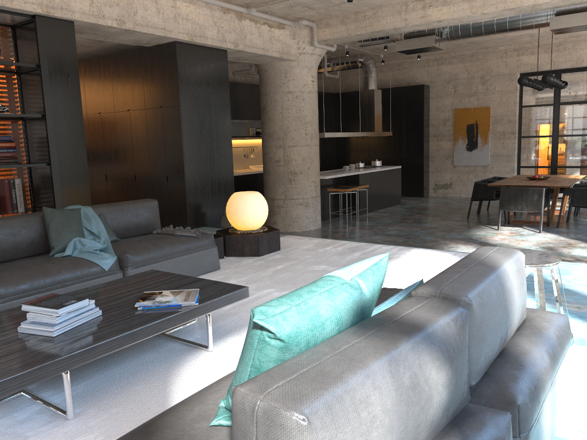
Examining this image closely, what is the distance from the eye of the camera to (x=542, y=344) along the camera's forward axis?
1.98 metres

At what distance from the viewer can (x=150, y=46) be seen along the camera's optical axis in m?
7.08

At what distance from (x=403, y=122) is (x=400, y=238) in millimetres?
6422

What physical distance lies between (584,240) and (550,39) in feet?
20.8

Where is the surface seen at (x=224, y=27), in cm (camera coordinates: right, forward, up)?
(-99, 732, 278)

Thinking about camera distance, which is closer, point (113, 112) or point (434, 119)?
point (113, 112)

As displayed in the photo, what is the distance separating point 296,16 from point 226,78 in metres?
1.77

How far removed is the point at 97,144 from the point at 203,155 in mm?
2044

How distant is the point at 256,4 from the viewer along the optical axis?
7505 mm

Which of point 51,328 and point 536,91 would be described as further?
point 536,91

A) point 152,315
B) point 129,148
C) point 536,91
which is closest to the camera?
point 152,315

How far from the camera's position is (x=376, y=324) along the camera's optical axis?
138 centimetres

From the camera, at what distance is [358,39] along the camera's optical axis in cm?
864

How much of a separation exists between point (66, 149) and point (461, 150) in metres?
10.6

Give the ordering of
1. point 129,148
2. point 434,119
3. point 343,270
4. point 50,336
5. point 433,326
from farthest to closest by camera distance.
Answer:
point 434,119 → point 129,148 → point 50,336 → point 343,270 → point 433,326

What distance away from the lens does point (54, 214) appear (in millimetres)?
3991

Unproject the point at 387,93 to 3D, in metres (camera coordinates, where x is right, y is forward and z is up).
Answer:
(2.62, 14.10, 3.52)

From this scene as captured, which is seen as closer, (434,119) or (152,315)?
(152,315)

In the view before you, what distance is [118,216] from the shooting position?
14.9 ft

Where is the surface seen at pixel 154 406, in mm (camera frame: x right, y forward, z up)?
(-630, 2303, -845)

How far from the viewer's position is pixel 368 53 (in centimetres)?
1298

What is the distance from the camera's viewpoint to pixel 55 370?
83.3 inches

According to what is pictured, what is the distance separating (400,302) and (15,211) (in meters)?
5.07
